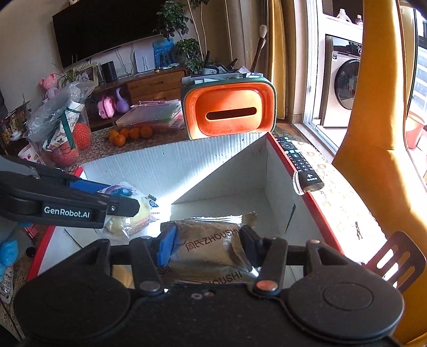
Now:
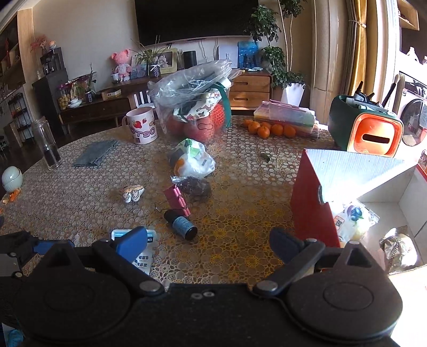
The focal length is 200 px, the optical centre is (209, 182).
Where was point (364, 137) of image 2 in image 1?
[210, 117]
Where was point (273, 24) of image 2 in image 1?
[182, 17]
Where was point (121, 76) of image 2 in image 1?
[51, 101]
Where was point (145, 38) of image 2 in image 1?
[66, 59]
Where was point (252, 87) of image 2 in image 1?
[168, 85]
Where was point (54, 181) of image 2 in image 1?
out of view
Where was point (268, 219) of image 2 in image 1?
hidden
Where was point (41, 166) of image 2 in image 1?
out of view
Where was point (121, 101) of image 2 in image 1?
hidden
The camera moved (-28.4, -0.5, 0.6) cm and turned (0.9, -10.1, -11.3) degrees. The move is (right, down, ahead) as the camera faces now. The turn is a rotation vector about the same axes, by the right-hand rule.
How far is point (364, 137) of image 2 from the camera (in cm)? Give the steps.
Same point in image 1: (210, 117)
Lens distortion: too large to triangulate
Depth ~ 37.2 cm
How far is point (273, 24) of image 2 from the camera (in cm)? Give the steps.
Same point in image 1: (182, 17)
Lens distortion: too large to triangulate
Depth ~ 123.1 cm
